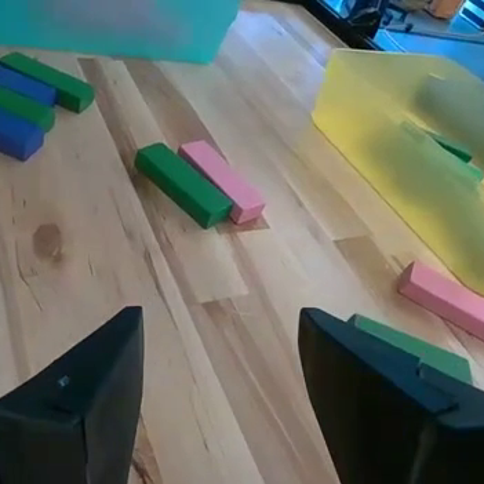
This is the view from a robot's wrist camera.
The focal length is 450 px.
Prompt: Measured horizontally, which is nearer the right border of the photo: the green block at (x=164, y=167) or the blue block at (x=3, y=131)?
[A] the green block [B] the blue block
Response: [A]

Prompt: From the camera's view, can you rule out the blue block at (x=3, y=131) being to the left of the green block at (x=164, y=167)?
[A] yes [B] no
Response: [B]

